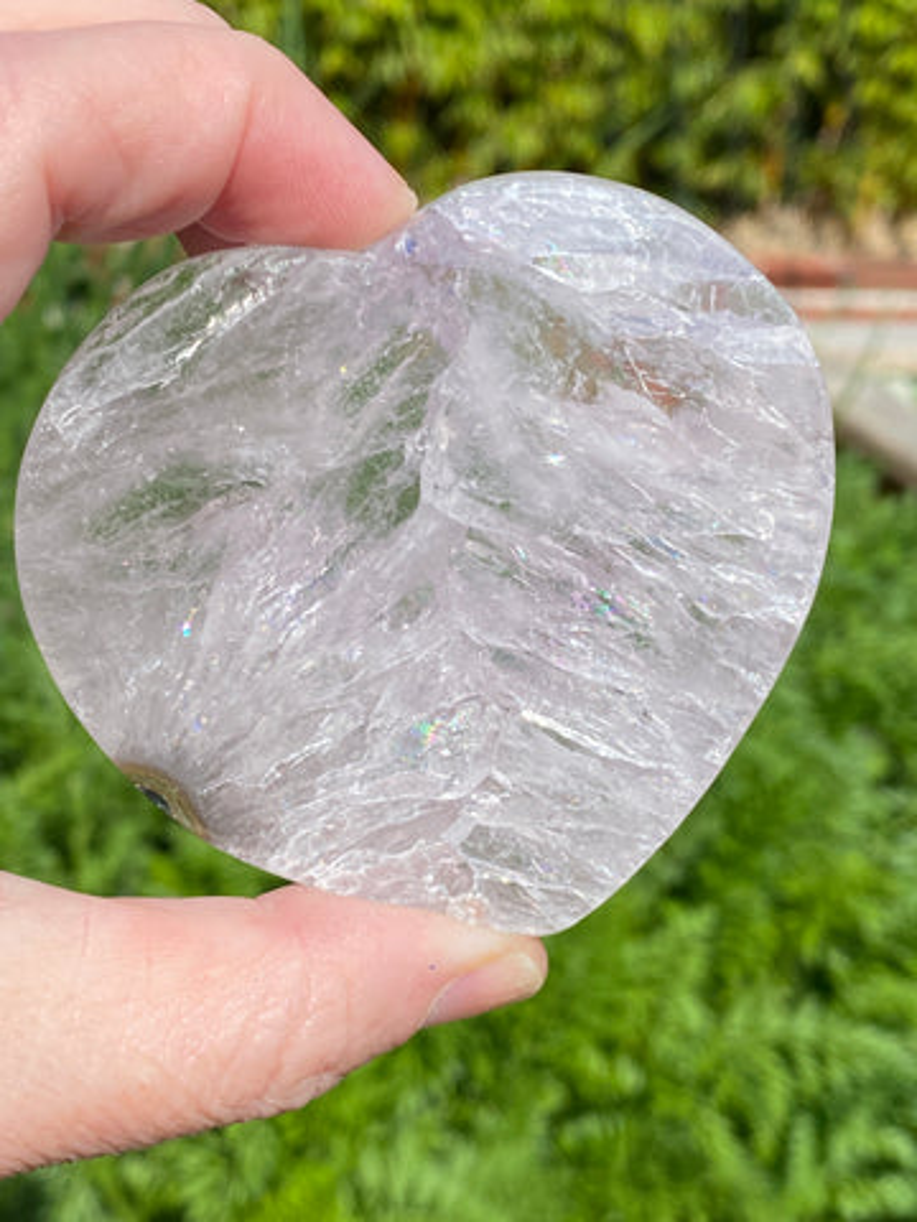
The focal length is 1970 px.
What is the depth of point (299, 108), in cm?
20.5
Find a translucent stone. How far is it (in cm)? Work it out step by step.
Position in the image: (439, 540)
Endpoints: (42, 647), (829, 434)
Span in pixels = √((829 - 42)² + (647 - 434)²) = 815 px
True span ≈ 8.0 cm
Distance from the camera = focal length · true span / span in pixels = 1970 · 8.0 / 815 = 19.3 cm
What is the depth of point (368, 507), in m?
0.193
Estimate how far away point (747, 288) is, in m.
0.195
